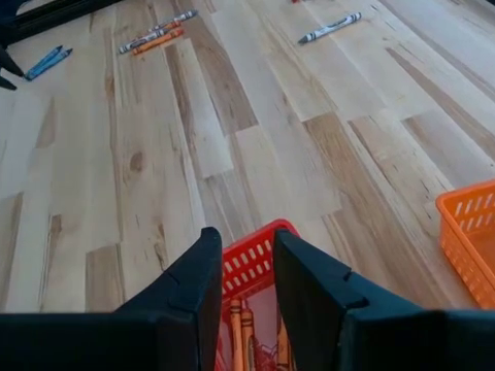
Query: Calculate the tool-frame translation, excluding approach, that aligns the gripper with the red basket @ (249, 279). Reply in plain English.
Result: In the gripper frame, pointing the fingers straight at the red basket @ (249, 279) calls for a shift of 13 millimetres right and 113 millimetres down.
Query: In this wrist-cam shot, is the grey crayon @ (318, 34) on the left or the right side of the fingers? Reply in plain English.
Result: Horizontally, the grey crayon @ (318, 34) is offset from the gripper to the right.
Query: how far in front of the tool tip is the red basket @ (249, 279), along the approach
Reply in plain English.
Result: Projected onto the approach axis, the distance from the fingertips to the red basket @ (249, 279) comes to 133 millimetres.
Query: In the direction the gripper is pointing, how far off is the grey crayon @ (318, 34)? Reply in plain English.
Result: Counting only the direction the gripper points, the grey crayon @ (318, 34) is ahead of the jaw tips by 398 millimetres.
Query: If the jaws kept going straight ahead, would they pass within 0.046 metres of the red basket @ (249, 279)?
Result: nope
